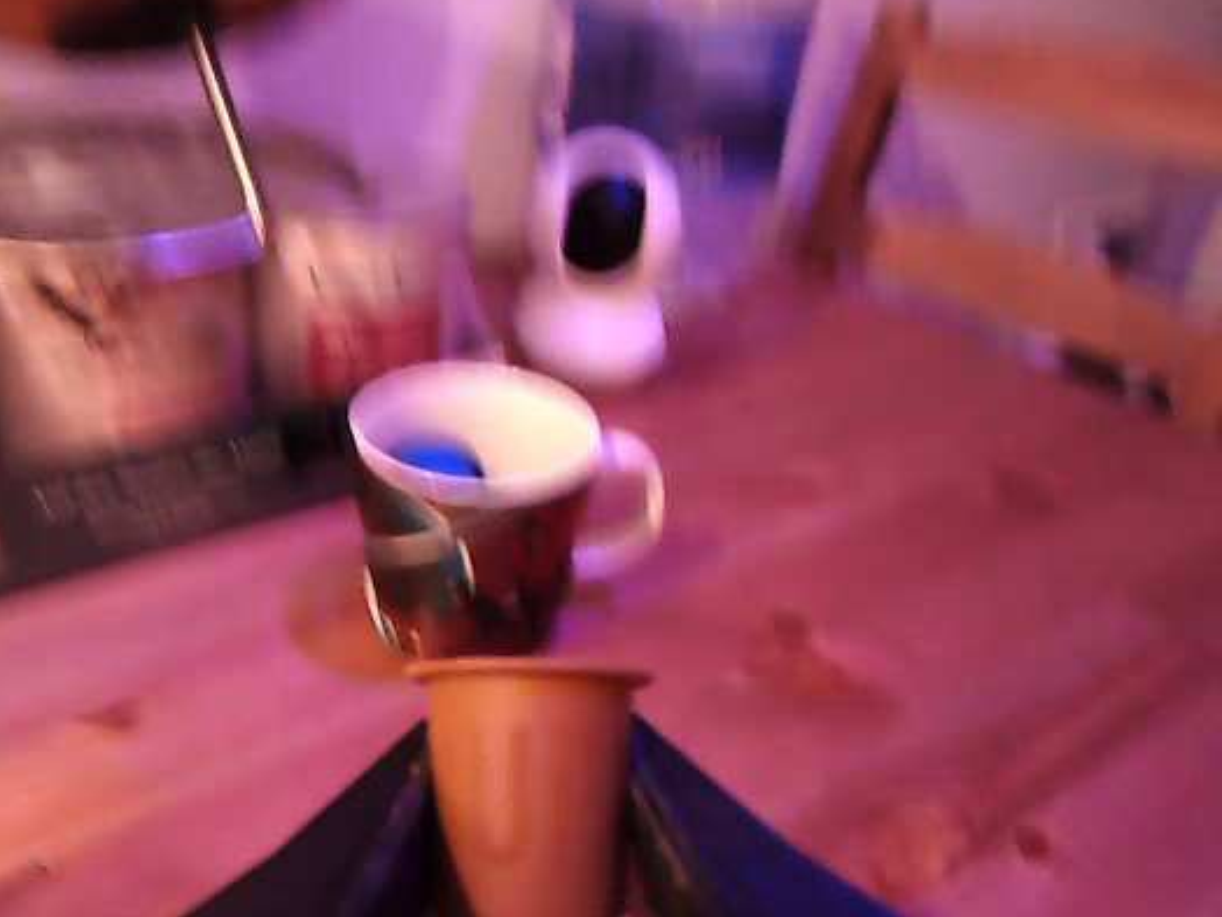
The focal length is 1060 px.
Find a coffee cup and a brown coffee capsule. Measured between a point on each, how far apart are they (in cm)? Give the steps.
Coffee cup: at (481, 521), depth ≈ 31.3 cm
Brown coffee capsule: at (525, 794), depth ≈ 10.5 cm
Offset across the image ≈ 2.5 cm
Depth offset = 31.3 - 10.5 = 20.8 cm
Straight-line distance = sqrt(offset across the image^2 + depth offset^2) = sqrt(2.5^2 + 20.8^2) = 20.9 cm
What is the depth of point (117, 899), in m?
0.27
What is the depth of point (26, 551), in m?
0.36
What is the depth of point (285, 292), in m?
0.38
